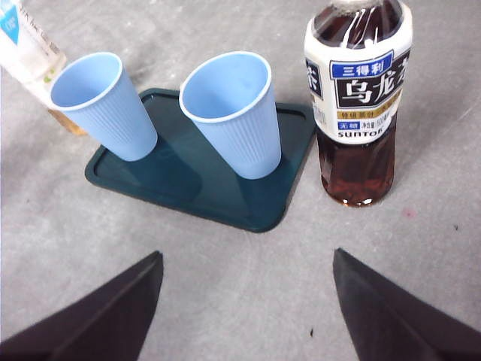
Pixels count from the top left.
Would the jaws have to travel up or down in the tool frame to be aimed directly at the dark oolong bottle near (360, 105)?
up
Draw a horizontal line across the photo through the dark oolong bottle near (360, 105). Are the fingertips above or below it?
below
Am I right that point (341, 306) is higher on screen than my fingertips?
no
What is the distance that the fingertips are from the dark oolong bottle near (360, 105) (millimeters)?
about 128 mm
